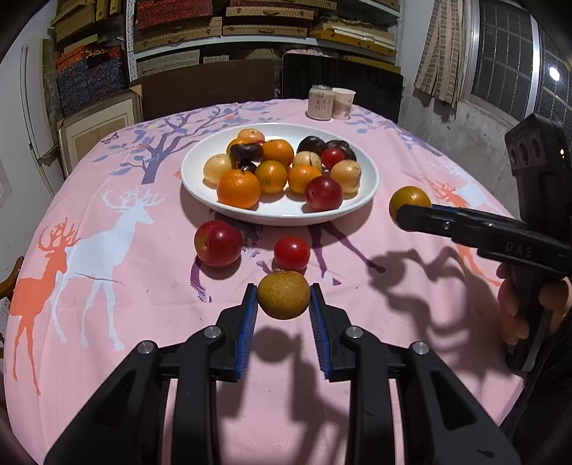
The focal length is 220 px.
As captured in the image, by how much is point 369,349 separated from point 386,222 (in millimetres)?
210

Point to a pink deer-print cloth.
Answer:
(105, 251)

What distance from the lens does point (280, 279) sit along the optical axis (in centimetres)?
11.2

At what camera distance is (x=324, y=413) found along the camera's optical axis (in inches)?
4.24

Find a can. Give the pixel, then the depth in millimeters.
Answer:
(320, 103), 491 millimeters

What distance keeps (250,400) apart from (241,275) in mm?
104

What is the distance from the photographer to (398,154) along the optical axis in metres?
0.387

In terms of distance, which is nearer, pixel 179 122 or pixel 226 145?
pixel 226 145

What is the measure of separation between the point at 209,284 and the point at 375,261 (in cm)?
15.6

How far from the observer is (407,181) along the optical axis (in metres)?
0.319

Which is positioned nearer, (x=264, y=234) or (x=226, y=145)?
(x=264, y=234)

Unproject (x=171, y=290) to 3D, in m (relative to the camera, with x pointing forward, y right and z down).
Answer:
(0.167, -0.098, 0.049)

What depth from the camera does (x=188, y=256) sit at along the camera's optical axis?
0.195 m

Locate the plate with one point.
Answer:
[286,215]

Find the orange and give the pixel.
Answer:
(409, 199)

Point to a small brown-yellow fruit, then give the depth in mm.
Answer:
(284, 295), 107 mm

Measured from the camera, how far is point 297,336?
0.150 metres

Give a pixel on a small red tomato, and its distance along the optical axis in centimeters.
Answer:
[292,253], 17.9 centimeters

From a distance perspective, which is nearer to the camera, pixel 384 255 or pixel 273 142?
pixel 384 255

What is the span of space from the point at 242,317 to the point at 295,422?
0.090 metres

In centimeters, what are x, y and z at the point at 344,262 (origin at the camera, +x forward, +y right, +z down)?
(20.4, 5.5, 2.8)

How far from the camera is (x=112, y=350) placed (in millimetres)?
113

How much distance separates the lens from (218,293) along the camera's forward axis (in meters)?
0.171
